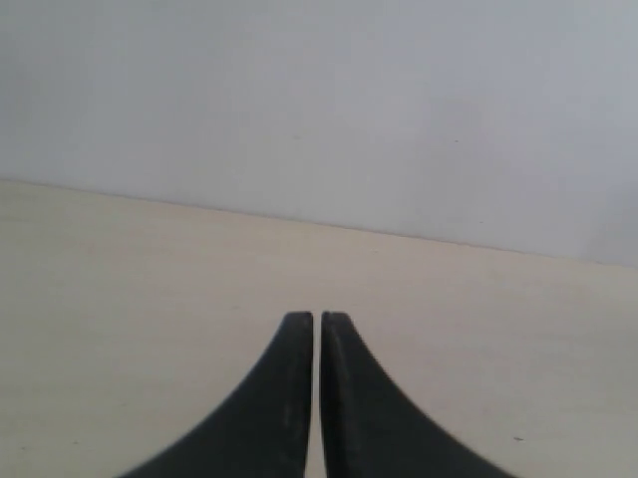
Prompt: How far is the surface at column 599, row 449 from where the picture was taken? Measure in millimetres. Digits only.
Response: 436

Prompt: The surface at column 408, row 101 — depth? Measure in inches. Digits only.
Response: 26.1

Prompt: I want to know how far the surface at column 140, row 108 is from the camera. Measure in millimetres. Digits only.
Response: 606

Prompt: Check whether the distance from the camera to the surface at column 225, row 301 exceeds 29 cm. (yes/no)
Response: Yes.

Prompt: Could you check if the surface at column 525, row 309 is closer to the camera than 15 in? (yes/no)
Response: No.

